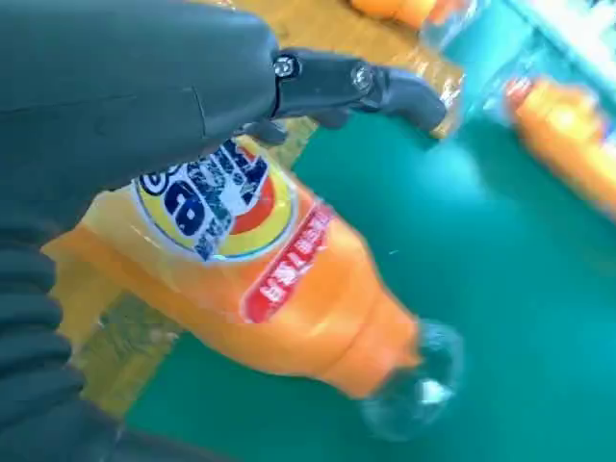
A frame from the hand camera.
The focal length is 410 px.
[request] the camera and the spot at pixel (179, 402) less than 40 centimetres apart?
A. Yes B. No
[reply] A. Yes
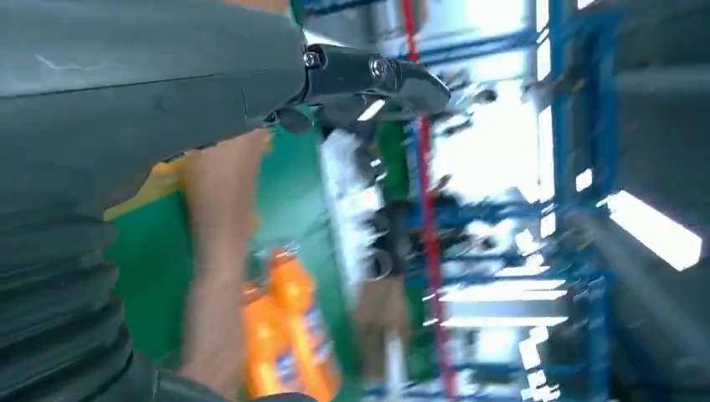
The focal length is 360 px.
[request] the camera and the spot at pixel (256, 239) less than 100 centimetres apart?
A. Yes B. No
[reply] A. Yes
